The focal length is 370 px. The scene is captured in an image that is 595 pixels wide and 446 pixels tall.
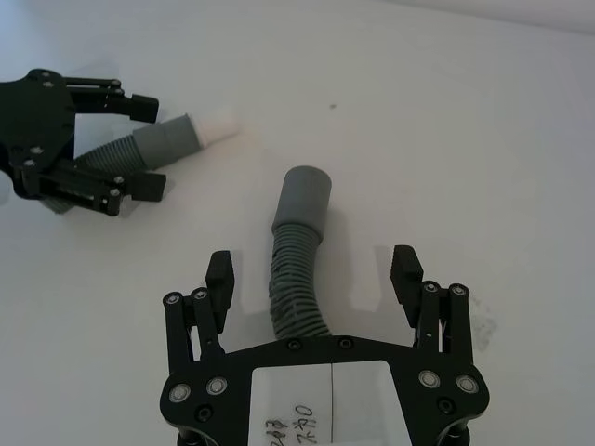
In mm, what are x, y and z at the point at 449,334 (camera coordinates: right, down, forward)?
(57, 42, 138)

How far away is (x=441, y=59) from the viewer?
0.287 m

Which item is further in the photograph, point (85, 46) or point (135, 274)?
point (85, 46)

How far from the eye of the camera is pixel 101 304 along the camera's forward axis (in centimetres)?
19.5

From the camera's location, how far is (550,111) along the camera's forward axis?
245 millimetres

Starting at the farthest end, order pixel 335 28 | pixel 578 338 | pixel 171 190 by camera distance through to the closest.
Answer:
pixel 335 28
pixel 171 190
pixel 578 338

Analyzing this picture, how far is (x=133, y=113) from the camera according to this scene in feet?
0.796

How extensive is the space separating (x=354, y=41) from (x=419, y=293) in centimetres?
24.3

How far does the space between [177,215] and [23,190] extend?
0.252 ft

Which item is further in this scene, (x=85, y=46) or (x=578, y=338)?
(x=85, y=46)

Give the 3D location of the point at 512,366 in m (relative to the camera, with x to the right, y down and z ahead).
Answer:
(0.094, 0.063, 0.160)

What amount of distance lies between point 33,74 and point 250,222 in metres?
0.148

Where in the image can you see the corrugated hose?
[295, 283]

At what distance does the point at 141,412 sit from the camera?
0.541ft

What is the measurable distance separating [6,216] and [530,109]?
354 mm

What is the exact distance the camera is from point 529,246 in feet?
0.628

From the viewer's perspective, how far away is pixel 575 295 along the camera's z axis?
0.176 meters

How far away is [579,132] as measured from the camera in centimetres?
23.3
